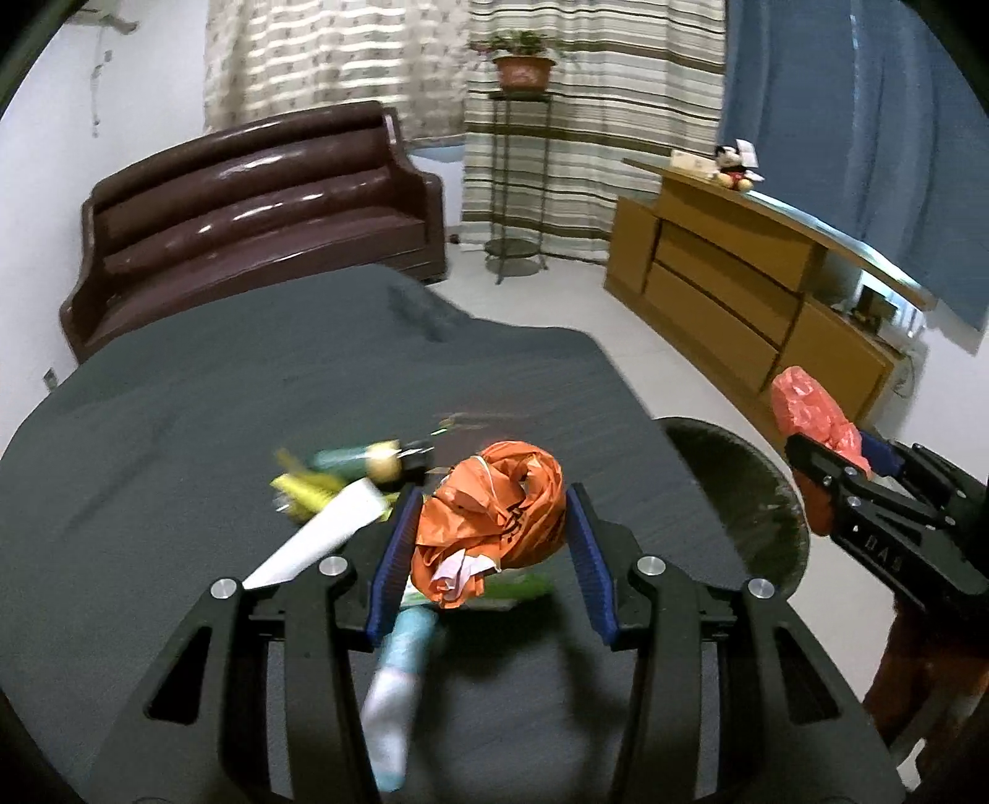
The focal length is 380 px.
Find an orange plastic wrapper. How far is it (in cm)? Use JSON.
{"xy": [499, 506], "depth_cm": 10.6}
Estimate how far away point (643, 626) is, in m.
0.060
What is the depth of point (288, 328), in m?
0.364
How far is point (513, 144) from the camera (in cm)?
164.5
